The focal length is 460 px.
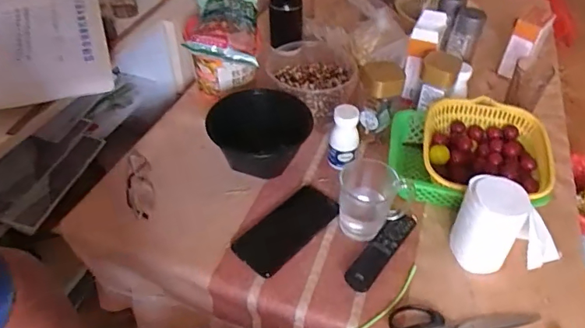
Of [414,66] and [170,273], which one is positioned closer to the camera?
[170,273]

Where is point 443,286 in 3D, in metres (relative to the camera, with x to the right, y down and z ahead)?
(0.210, 0.170, 0.628)

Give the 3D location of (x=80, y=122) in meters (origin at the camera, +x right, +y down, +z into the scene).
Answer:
(-0.372, -0.076, 0.864)

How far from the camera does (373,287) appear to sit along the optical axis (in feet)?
2.021

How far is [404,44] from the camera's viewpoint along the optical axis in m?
0.933

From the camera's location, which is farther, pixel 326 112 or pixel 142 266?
pixel 326 112

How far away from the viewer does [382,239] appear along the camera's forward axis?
65.2 centimetres

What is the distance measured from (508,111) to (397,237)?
306 mm

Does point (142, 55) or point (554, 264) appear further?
point (142, 55)

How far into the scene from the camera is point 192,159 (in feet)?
2.575

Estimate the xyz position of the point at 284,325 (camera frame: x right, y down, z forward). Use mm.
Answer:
(-8, 212, 625)

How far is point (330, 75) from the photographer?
0.867m

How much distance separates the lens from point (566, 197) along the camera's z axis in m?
0.722

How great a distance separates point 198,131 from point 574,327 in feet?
2.126

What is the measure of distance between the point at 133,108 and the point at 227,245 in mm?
439

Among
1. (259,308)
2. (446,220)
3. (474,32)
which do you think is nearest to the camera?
(259,308)

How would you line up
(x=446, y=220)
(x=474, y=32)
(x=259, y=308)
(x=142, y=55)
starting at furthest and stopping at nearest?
(x=142, y=55) > (x=474, y=32) > (x=446, y=220) > (x=259, y=308)

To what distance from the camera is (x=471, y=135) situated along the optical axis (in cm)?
75.3

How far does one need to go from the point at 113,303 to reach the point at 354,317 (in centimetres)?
37.5

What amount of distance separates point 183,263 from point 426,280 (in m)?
0.329

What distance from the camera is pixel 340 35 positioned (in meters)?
0.989

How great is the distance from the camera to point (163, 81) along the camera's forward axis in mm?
1057

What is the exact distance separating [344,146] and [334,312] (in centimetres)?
25.7
